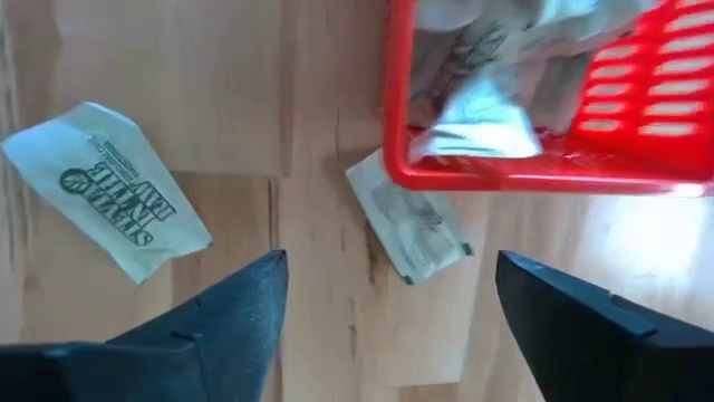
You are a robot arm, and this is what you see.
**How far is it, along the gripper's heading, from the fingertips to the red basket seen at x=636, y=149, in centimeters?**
3.6 centimeters

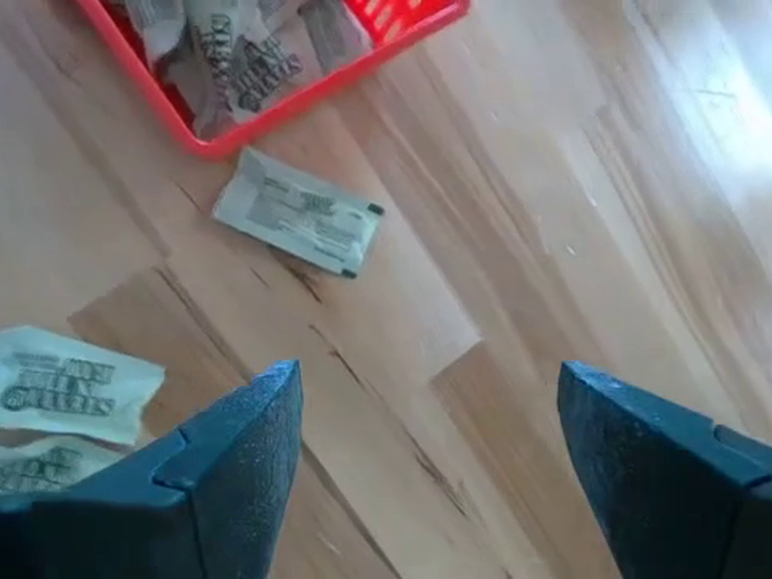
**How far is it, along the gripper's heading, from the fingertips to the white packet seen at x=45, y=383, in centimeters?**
6.2 centimeters

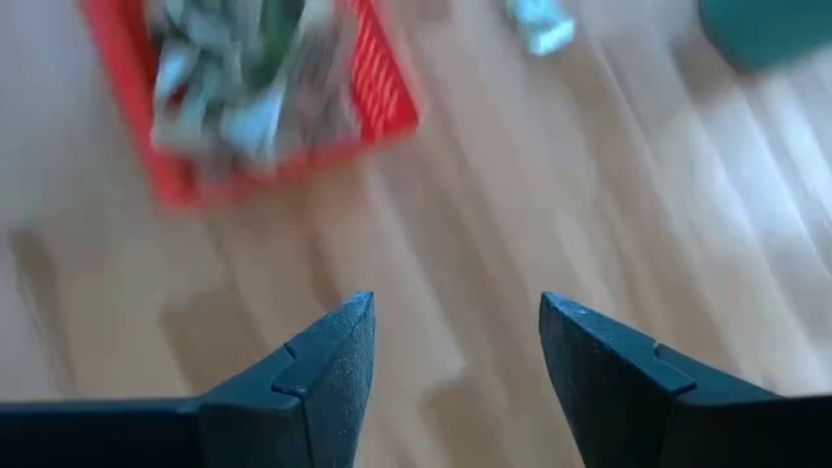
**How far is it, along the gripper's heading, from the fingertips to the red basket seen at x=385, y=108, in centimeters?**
13.4 centimeters

